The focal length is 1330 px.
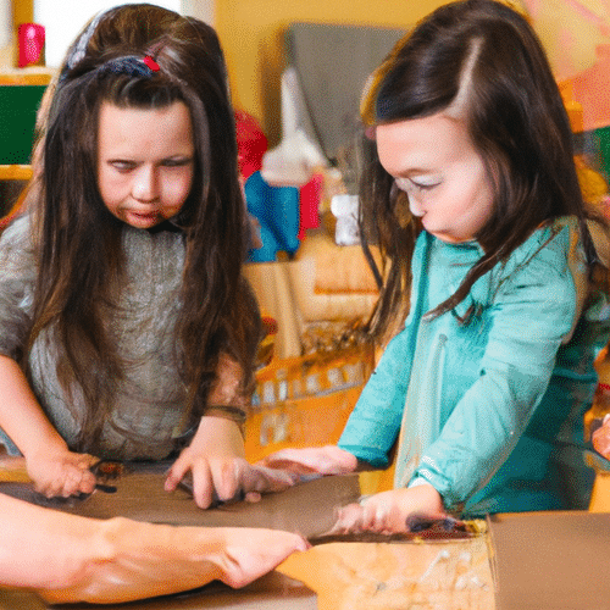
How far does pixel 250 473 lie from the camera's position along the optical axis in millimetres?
1127

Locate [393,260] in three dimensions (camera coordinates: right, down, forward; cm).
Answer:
(9, -4, 134)

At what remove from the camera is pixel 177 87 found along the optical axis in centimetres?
126

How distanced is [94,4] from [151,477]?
3.40 m

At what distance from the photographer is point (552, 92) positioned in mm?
1180

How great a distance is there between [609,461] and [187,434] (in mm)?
450

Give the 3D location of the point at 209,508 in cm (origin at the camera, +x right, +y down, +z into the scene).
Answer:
(-8, 16, 105)

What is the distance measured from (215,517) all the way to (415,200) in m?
0.34

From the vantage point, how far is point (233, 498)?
3.53 feet

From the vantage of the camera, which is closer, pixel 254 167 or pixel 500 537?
pixel 500 537

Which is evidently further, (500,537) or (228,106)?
(228,106)

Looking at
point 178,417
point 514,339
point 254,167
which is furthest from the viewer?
point 254,167

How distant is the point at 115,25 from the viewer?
4.35ft

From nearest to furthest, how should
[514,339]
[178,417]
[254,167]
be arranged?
[514,339] → [178,417] → [254,167]

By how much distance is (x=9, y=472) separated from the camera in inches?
45.0

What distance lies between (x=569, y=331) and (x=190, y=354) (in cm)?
40

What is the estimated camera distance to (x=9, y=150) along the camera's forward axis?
2.77 metres

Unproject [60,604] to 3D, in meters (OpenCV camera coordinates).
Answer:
(-0.15, 0.19, 0.85)

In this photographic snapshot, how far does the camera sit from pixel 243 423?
4.58 ft

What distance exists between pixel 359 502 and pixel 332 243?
2449mm

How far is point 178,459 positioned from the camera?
1.20 metres

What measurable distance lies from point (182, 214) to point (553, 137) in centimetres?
38
